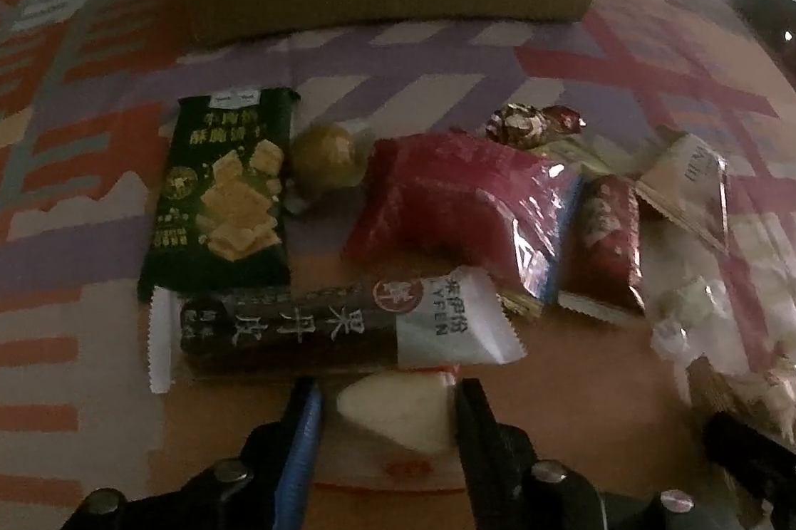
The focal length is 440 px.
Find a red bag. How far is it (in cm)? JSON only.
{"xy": [465, 209], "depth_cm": 11.9}
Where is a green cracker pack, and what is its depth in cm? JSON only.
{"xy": [223, 195], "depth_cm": 14.1}
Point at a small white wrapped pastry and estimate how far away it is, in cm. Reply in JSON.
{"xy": [398, 419], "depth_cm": 11.0}
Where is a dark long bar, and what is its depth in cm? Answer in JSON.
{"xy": [323, 327], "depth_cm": 11.8}
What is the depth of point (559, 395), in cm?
13.5
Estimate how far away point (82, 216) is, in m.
0.144
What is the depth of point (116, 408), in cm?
11.8
